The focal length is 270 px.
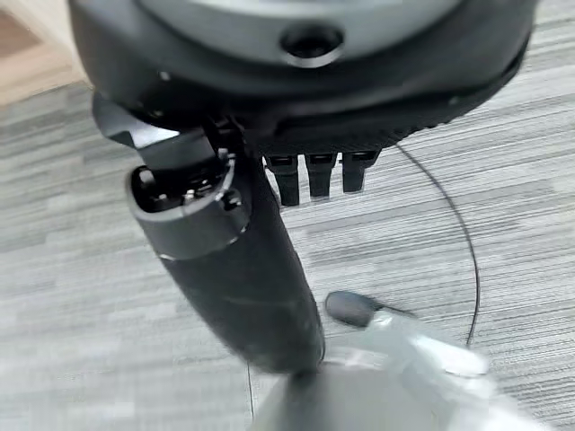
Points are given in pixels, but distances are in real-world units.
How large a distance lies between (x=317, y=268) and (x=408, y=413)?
0.499 m

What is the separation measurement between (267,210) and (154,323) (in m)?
0.743

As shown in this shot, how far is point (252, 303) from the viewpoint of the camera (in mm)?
85

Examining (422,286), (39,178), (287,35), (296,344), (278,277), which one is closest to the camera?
(287,35)

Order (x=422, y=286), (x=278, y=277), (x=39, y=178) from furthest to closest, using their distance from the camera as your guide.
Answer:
(x=39, y=178)
(x=422, y=286)
(x=278, y=277)

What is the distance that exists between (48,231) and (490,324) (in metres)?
1.178

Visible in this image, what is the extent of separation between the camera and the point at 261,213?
6.9 cm

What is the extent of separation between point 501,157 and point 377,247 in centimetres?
35.5

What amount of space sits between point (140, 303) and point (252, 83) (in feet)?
2.603

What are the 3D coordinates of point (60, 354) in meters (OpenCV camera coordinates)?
(-0.596, 0.344, 0.712)

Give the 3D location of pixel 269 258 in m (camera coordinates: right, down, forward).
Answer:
(-0.005, 0.010, 0.076)

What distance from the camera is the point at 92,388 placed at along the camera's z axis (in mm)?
678

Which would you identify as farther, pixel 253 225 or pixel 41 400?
pixel 41 400

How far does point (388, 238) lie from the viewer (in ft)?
2.073

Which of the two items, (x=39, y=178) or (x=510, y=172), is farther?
(x=39, y=178)

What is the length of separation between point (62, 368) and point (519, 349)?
3.529 feet

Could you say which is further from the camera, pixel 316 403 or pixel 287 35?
pixel 316 403

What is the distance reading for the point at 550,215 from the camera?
588 millimetres

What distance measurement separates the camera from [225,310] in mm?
83

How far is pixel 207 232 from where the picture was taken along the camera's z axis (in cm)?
6.2

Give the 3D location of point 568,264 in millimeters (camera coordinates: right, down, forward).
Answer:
(591, 85, 563)

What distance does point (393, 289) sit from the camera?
23.88 inches

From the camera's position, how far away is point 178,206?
62 millimetres
